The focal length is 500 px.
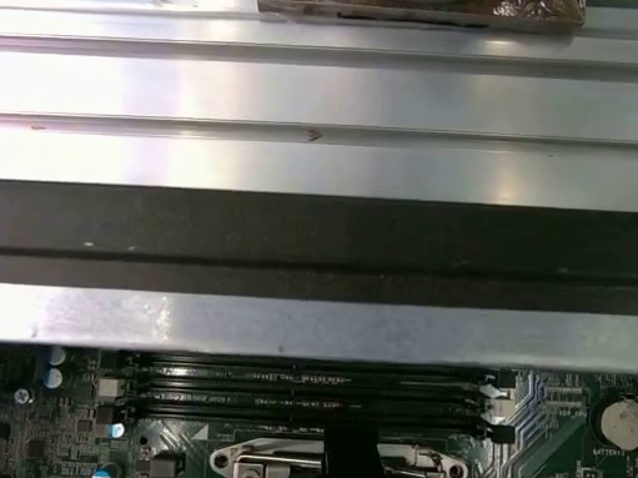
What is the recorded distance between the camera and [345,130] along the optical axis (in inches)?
9.60

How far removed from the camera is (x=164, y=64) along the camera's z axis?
9.68 inches

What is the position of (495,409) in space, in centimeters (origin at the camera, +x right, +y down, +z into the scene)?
(6.7, 6.5, 18.4)

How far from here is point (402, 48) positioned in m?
0.248

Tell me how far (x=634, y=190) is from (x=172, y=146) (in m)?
0.223

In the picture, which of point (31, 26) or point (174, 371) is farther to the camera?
point (31, 26)

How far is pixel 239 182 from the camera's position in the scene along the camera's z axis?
239mm

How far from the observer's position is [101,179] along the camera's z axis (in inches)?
9.40

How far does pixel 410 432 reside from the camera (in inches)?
7.65

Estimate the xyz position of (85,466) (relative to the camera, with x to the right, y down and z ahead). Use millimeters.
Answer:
(-93, 91, 192)

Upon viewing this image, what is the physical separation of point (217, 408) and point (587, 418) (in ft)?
0.492

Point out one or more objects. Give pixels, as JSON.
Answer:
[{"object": "grey case wall", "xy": [321, 327]}]

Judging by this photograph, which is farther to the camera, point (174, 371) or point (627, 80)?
point (627, 80)

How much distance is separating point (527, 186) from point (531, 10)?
8.4 centimetres

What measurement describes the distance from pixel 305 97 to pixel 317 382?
135 mm

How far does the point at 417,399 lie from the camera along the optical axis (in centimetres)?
19.6

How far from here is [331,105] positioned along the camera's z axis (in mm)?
244

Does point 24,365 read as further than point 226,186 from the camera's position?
No
